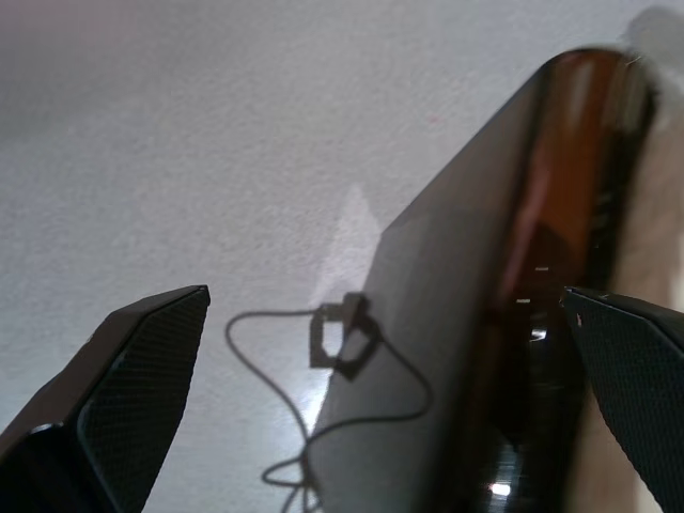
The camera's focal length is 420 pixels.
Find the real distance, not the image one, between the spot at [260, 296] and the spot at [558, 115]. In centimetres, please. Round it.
41 centimetres
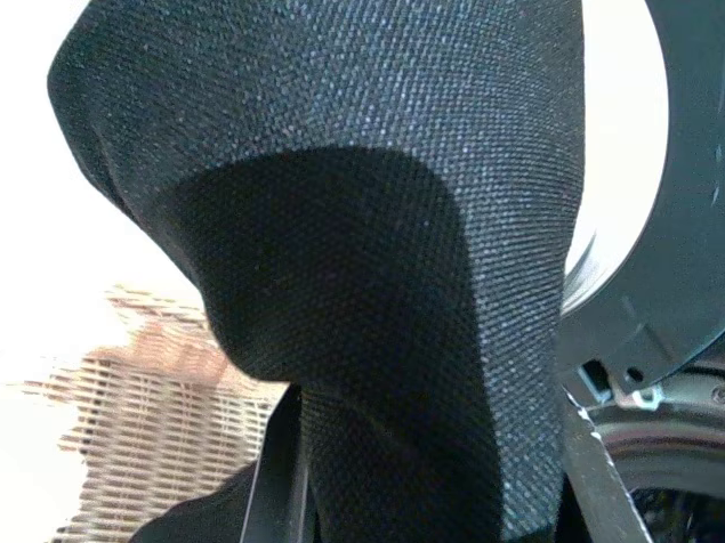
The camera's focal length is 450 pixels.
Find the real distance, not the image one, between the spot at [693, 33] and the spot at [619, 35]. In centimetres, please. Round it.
3 centimetres
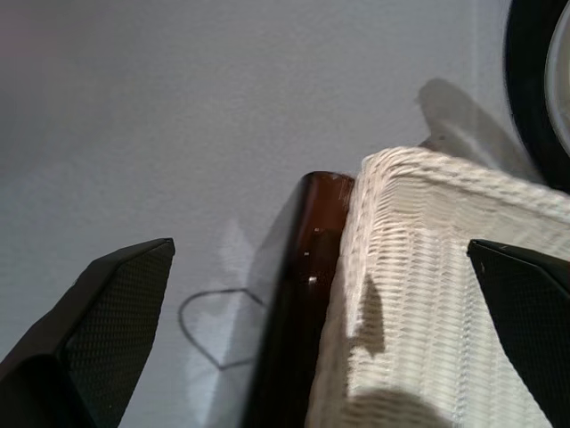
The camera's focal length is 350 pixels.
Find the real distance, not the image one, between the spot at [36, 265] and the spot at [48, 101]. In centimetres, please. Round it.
35 centimetres
